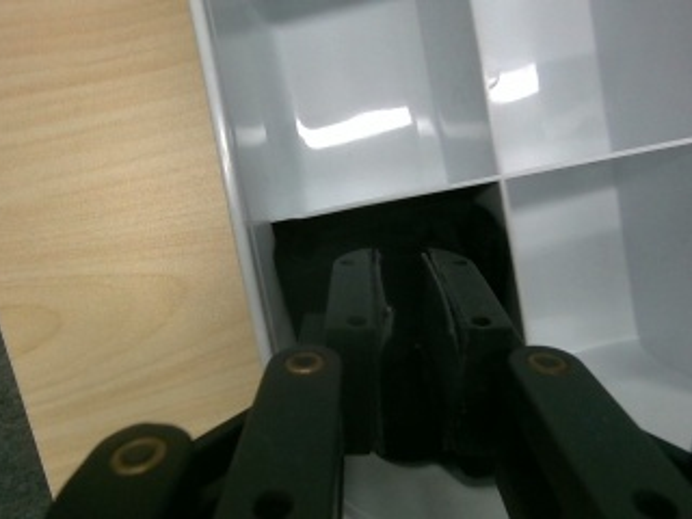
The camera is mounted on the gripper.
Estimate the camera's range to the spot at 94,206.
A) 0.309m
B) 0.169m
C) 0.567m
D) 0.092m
B) 0.169m
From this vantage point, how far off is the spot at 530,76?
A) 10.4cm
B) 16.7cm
B) 16.7cm
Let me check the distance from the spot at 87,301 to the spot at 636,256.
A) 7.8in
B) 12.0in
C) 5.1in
A) 7.8in
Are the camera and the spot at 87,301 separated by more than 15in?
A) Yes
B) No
B) No
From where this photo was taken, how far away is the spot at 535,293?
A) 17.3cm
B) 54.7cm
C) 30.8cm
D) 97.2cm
A) 17.3cm
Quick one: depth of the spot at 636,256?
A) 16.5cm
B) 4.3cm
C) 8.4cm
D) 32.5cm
A) 16.5cm
